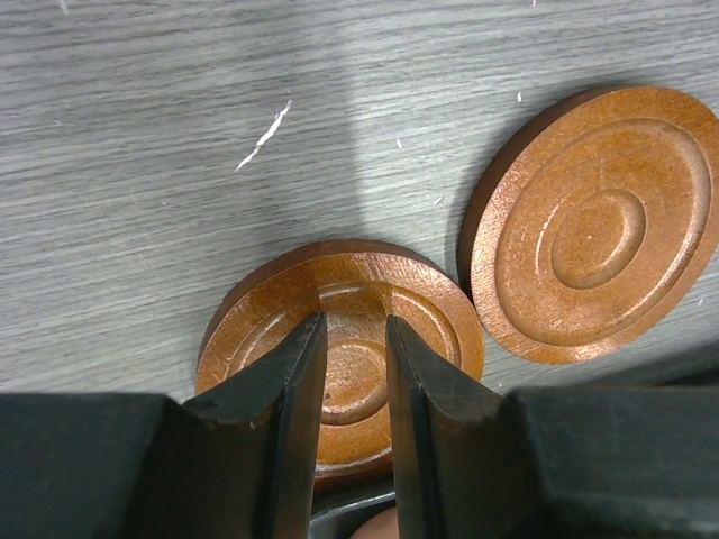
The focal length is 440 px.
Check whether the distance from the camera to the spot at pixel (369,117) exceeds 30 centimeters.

No

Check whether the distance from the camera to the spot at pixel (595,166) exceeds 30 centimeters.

No

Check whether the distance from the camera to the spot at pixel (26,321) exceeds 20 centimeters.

No

